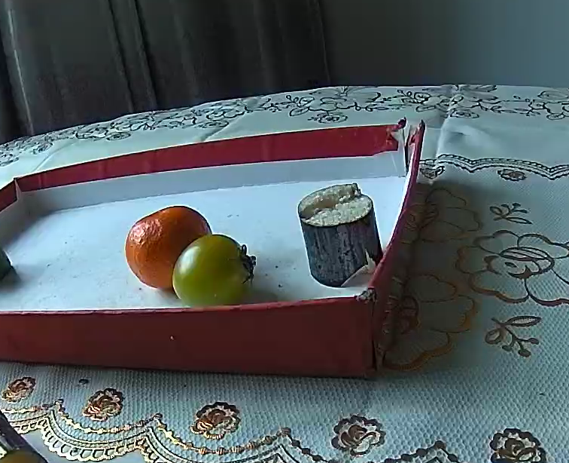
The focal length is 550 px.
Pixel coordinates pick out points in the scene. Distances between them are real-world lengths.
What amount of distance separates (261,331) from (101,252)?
17.7 centimetres

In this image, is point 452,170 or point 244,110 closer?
point 452,170

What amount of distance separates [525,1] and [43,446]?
1086 millimetres

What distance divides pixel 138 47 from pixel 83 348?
0.870 metres

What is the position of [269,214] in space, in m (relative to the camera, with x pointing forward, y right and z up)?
(0.335, -0.009, 0.010)

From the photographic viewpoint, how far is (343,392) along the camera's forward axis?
0.194m

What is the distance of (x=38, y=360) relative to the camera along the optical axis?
0.783 feet

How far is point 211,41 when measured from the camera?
1.122 m

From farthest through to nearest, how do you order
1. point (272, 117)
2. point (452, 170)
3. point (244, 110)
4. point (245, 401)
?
point (244, 110) > point (272, 117) > point (452, 170) > point (245, 401)

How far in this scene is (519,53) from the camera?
1.016 metres

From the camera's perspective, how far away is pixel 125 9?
940mm

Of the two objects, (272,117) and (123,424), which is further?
(272,117)

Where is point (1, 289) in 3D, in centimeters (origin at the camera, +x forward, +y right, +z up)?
(32.1, -17.7, -2.9)

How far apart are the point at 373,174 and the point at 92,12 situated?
763 millimetres

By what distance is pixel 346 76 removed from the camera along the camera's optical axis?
4.354 feet

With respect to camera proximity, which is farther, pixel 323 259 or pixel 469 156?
pixel 469 156

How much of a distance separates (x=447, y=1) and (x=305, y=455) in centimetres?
111.0

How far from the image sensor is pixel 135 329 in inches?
8.15

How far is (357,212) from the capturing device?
0.811 feet

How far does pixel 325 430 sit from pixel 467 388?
0.052 meters

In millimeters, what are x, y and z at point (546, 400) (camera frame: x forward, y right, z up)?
(172, 90, -55)

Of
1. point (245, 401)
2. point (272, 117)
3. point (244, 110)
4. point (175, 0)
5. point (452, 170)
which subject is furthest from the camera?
point (175, 0)

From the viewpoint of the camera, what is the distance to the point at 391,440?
0.555ft
